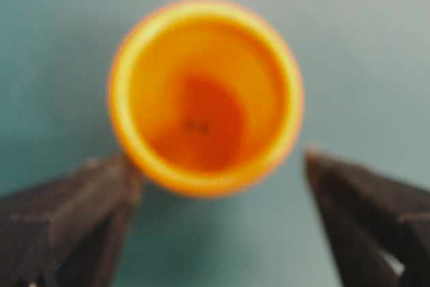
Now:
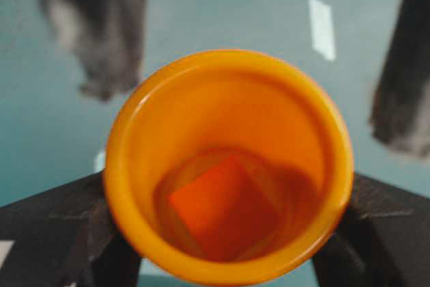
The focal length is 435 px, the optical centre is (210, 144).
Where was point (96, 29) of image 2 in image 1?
out of view
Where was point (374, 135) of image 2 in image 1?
out of view
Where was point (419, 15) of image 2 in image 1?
out of view
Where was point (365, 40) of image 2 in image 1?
out of view
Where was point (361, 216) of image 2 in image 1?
on the gripper
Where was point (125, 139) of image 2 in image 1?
moved
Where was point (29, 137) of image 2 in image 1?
out of view
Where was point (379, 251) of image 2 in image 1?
on the gripper
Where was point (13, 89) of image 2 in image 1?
out of view
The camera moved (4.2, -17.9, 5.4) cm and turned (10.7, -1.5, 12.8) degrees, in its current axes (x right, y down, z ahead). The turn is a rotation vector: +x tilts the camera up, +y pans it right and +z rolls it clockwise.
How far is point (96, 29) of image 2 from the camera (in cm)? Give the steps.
In image 1: out of view, so can't triangulate
Depth ≈ 24.5 cm
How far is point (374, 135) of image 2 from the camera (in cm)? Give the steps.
In image 1: out of view, so can't triangulate
Depth ≈ 23.2 cm
